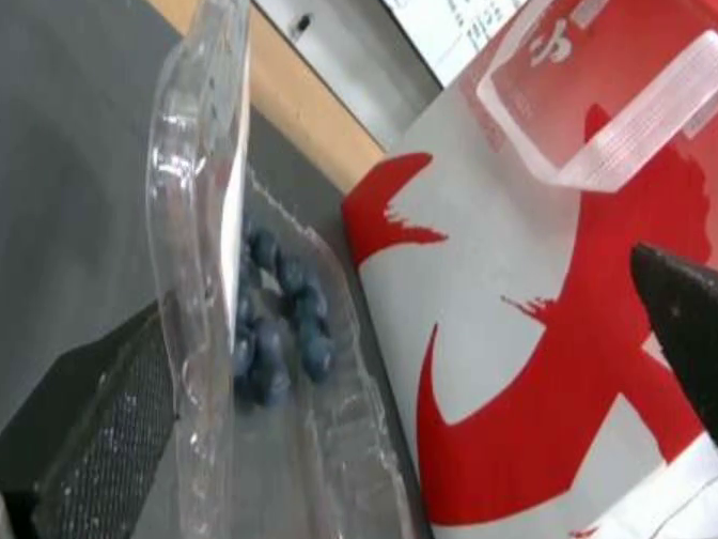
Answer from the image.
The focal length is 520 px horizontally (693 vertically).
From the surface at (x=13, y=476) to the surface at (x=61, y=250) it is 153 mm.
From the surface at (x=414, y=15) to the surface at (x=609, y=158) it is 2606 mm.
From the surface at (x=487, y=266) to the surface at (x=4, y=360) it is 256 mm.
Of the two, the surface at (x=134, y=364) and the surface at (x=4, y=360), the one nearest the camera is the surface at (x=134, y=364).
